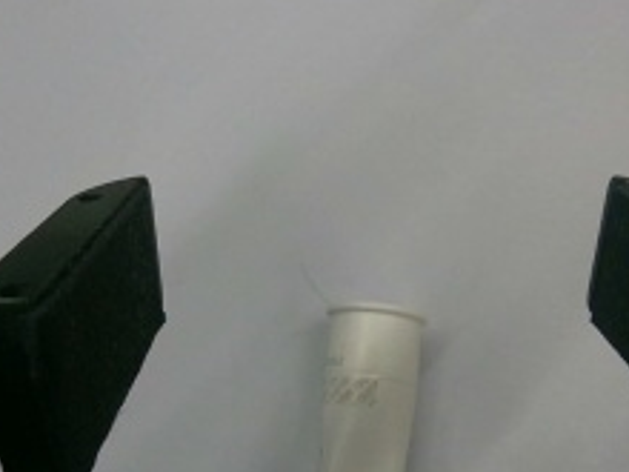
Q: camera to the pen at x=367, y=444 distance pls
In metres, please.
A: ~0.150 m
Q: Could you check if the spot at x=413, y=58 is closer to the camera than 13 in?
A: Yes
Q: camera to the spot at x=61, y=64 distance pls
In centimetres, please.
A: ~23.1 cm
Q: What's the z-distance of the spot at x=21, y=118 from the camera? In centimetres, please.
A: ~22.4 cm
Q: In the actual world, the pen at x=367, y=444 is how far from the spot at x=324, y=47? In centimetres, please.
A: ~13.7 cm
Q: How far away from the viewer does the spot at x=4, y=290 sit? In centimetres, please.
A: ~7.4 cm
